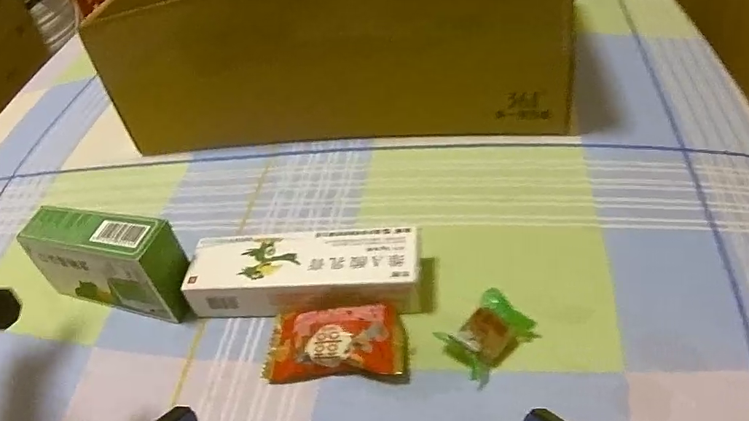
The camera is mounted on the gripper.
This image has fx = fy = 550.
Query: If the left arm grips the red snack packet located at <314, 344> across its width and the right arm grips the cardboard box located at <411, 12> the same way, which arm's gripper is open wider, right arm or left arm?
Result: right arm
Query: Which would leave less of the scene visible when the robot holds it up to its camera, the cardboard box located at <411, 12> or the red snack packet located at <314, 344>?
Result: the cardboard box
